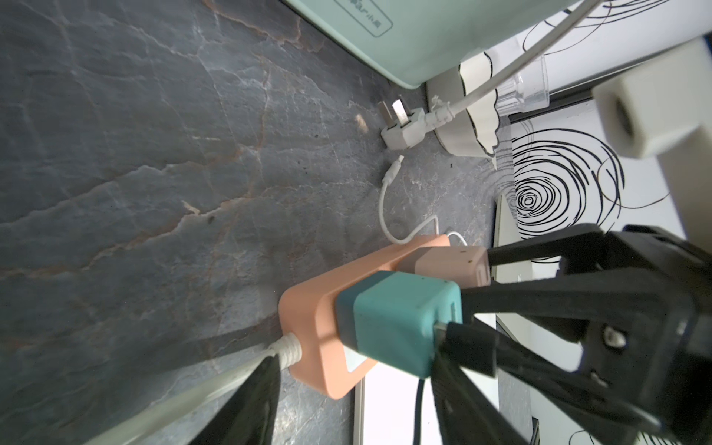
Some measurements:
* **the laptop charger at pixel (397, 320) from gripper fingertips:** 2.3 cm
